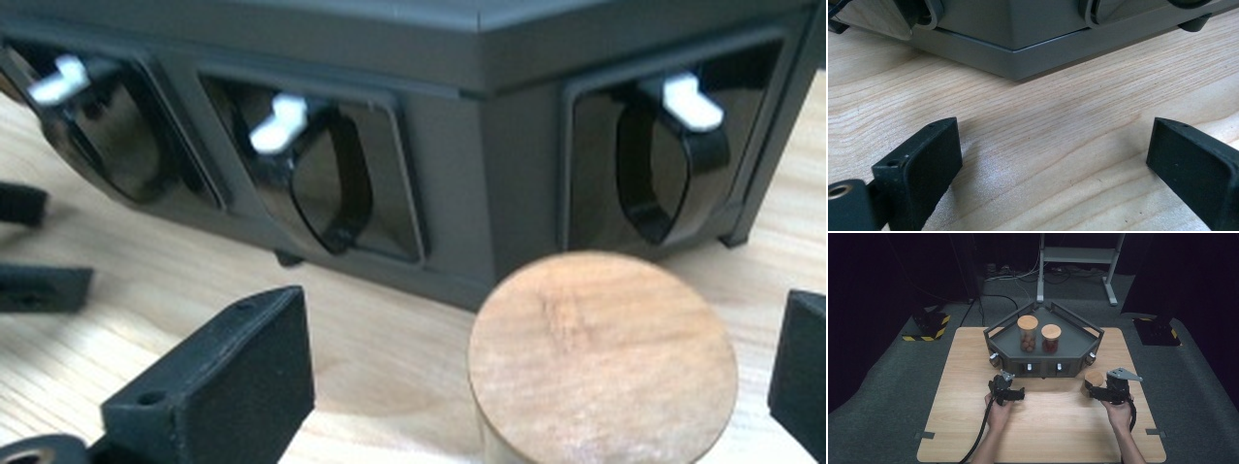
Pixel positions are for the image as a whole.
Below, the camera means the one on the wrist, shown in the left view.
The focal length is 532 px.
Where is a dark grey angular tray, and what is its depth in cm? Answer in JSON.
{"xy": [503, 54], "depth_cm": 14.8}
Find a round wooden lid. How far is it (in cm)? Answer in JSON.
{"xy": [602, 367], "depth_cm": 13.3}
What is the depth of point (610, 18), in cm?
15.3
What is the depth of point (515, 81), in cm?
15.5
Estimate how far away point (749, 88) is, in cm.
19.1
